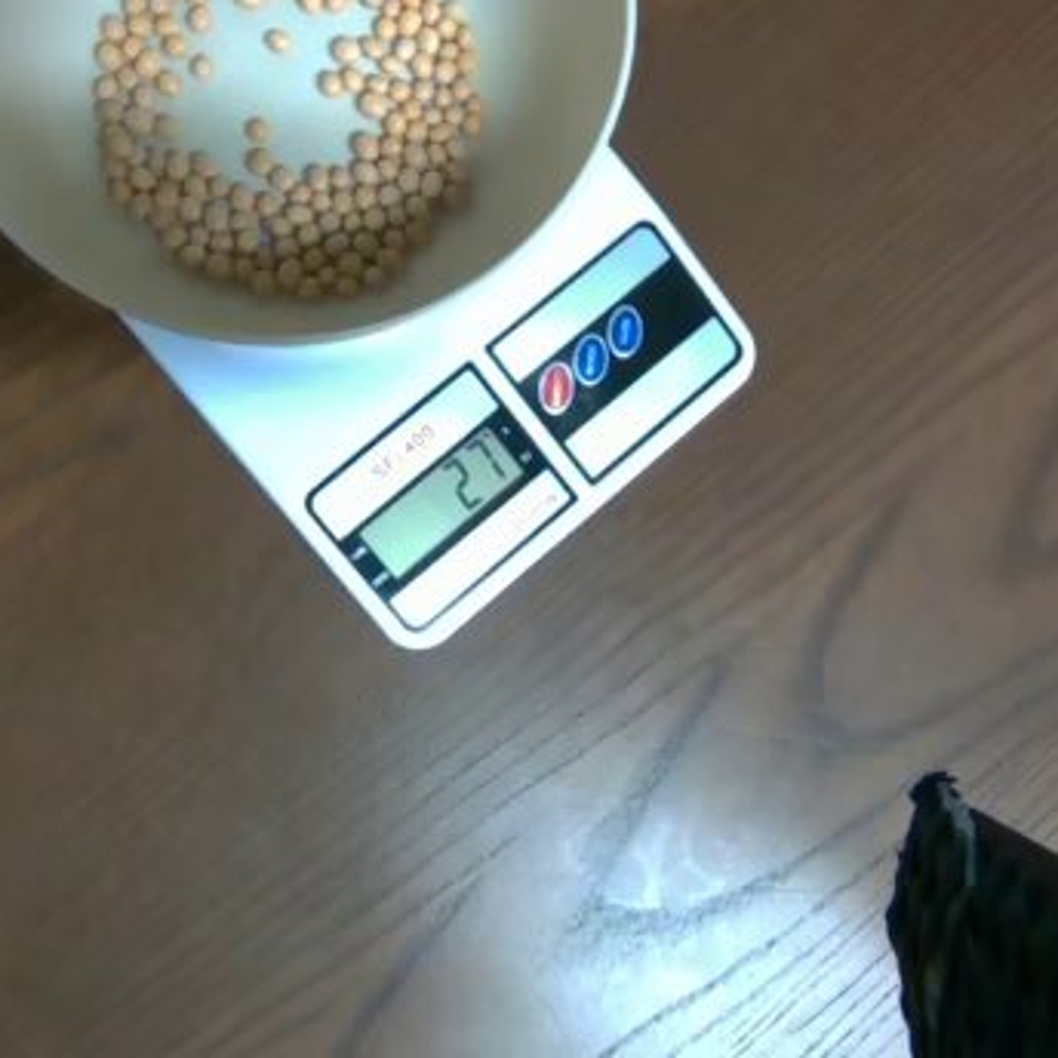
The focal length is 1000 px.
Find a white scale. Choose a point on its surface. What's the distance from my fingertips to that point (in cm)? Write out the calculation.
Where the fingertips would meet: at (431, 858), depth ≈ 9.5 cm
White scale: at (441, 438), depth ≈ 30.9 cm
Forward = object depth − fingertip depth = 30.9 − 9.5 = 21.4 cm
Right of the fingertips ≈ 0.1 cm
Down from the fingertips ≈ -5.4 cm
Total distance = √(forward² + right² + down²) = √(21.4² + 0.1² + (-5.4)²) = 22.1 cm
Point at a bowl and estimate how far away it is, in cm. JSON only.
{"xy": [4, 10], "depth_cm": 24.8}
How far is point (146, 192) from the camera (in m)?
0.278
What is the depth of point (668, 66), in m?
0.342
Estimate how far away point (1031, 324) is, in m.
0.350
